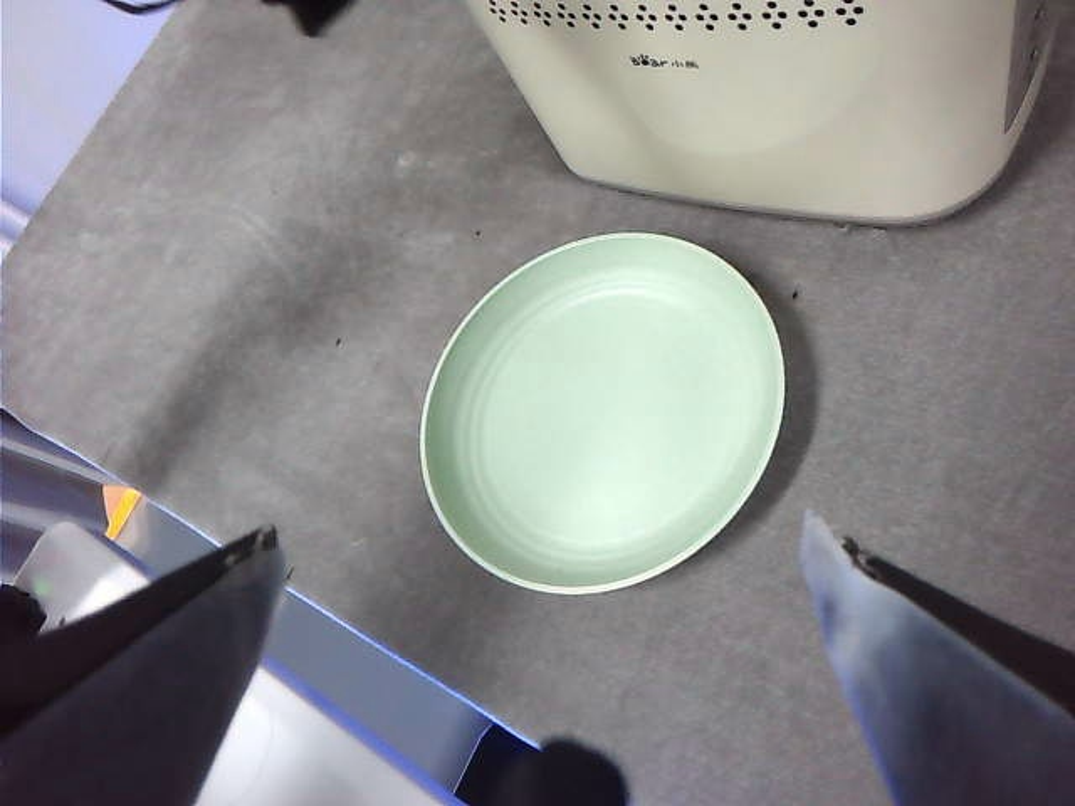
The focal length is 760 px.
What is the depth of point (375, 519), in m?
0.443
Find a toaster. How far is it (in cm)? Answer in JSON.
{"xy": [849, 109], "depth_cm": 30.4}
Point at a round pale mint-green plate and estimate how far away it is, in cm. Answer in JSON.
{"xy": [607, 395], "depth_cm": 40.4}
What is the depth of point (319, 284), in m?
0.544
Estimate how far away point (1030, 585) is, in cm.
29.8
